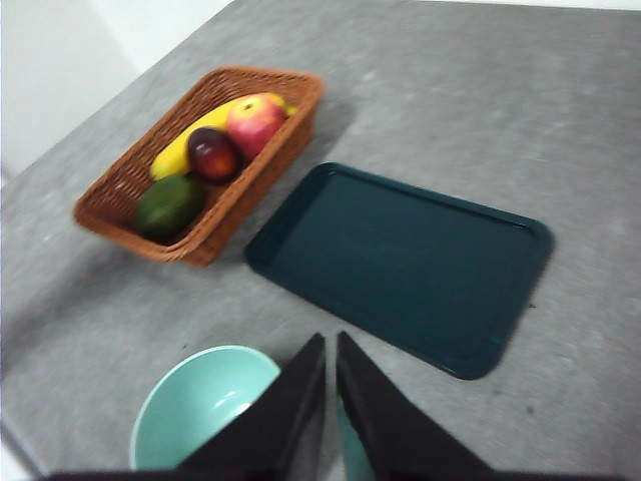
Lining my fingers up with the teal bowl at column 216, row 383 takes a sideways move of 9.2cm left.
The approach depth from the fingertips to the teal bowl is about 19.8cm.
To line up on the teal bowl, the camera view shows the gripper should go down.
